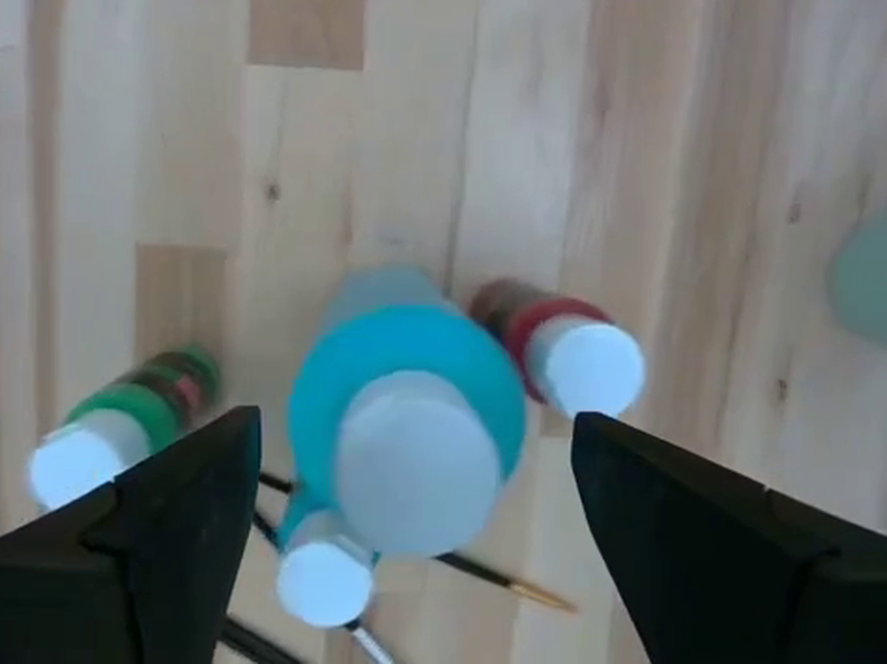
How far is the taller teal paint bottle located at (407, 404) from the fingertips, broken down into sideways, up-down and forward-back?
About 0.4cm to the left, 1.0cm up and 0.9cm back.

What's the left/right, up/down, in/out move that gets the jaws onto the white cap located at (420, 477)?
0.1cm to the left, 0.2cm down and 1.1cm back, relative to the hand.

